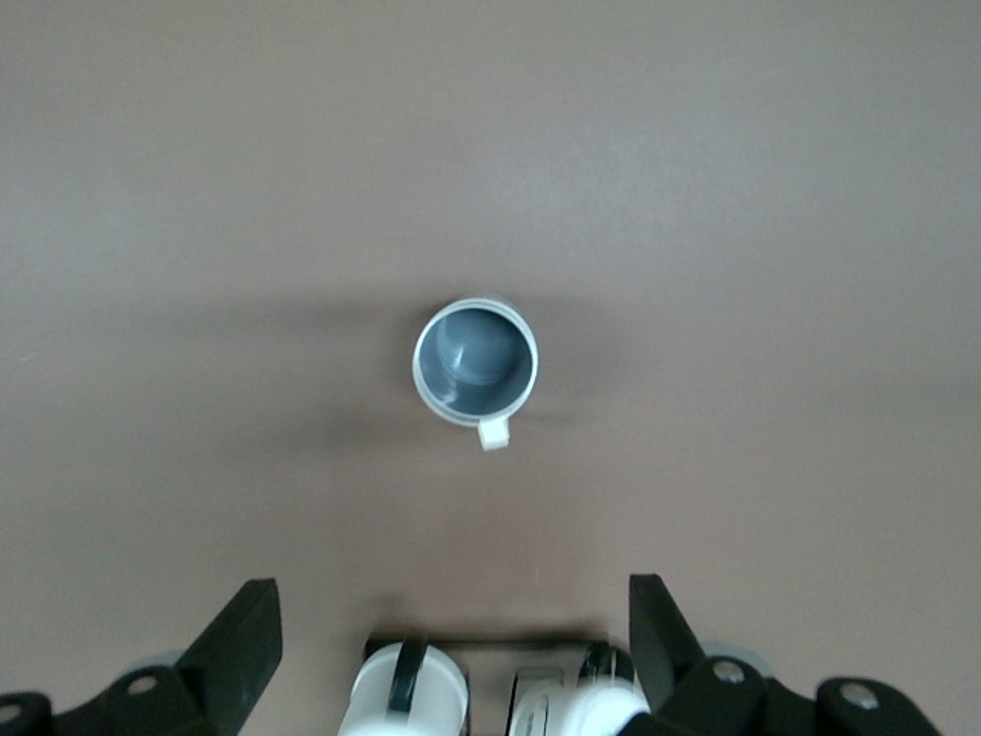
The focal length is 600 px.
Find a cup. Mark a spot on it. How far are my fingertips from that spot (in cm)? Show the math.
Where the fingertips would meet: at (455, 586), depth ≈ 16.4 cm
Cup: at (475, 359), depth ≈ 48.3 cm
Ahead = object depth - fingertip depth = 48.3 - 16.4 = 31.9 cm
Right of the fingertips ≈ -0.4 cm
Down from the fingertips ≈ -6.9 cm
Distance = √(ahead² + right² + down²) = √(31.9² + (-0.4)² + (-6.9)²) = 32.6 cm
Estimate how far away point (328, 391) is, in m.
0.502
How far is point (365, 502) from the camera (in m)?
0.524
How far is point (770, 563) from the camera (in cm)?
52.4
